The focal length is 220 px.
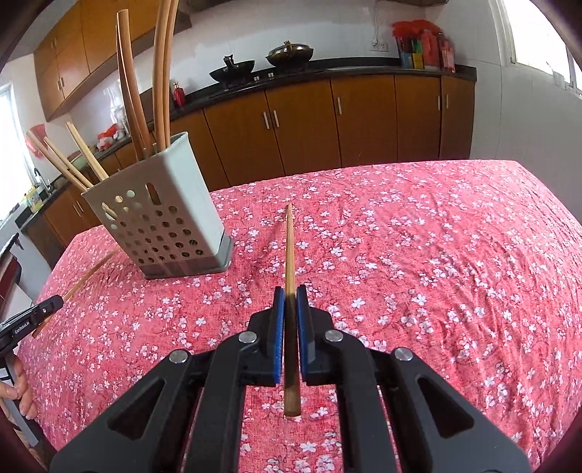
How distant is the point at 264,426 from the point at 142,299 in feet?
0.683

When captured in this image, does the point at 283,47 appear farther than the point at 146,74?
No

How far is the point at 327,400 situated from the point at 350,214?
0.210 m

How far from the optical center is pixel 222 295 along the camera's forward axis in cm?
21.6

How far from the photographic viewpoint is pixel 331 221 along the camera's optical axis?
0.269 metres

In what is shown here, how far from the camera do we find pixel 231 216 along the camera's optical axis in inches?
12.56

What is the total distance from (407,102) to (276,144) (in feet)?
2.985

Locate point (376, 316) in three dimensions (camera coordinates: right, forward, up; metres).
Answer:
(0.071, 0.168, -0.066)

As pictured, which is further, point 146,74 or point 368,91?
point 146,74

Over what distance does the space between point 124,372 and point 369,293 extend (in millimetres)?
262

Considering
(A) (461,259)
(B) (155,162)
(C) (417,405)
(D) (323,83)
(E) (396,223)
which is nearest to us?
(C) (417,405)

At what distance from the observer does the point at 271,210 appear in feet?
1.016

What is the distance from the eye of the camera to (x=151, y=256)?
0.747 feet

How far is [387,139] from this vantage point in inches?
51.25

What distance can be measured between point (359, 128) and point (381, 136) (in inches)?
6.73

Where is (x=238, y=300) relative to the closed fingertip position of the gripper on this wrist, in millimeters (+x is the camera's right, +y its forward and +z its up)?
(-52, 79, -25)

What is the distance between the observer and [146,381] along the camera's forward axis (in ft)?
0.152

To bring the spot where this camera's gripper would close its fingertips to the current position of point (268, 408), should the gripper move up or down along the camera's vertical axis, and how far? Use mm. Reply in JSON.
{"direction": "down", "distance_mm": 88}

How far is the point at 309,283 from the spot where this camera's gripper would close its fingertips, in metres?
0.082

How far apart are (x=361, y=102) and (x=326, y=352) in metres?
1.428

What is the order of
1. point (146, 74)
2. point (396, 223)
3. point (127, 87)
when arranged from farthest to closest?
point (146, 74) → point (396, 223) → point (127, 87)

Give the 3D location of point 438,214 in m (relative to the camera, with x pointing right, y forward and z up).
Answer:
(0.189, 0.242, 0.028)

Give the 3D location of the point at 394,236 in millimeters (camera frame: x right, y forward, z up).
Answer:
(114, 230, 0)

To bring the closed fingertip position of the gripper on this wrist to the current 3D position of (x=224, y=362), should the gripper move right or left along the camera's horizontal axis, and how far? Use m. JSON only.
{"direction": "left", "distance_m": 0.021}

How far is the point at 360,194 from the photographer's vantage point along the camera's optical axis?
0.300m

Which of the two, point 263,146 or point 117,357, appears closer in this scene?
point 117,357

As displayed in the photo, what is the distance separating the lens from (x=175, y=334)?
18.6cm
